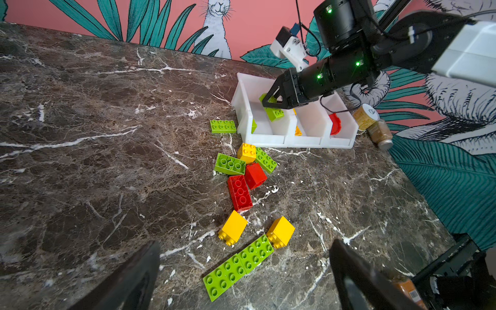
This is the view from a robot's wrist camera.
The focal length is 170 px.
i wonder if the yellow lego seen at [230, 234] is wider than 6 centimeters
Answer yes or no.
no

Depth estimate for the green brick seen at [231, 166], please. Answer in a sentence.
The distance between the lens and the green brick seen at [231, 166] is 36.8 centimeters.

Find the distance between the yellow brick seen at [247, 152] and the camera. Answer in a sentence.
The scene depth at the yellow brick seen at [247, 152] is 37.7 centimeters.

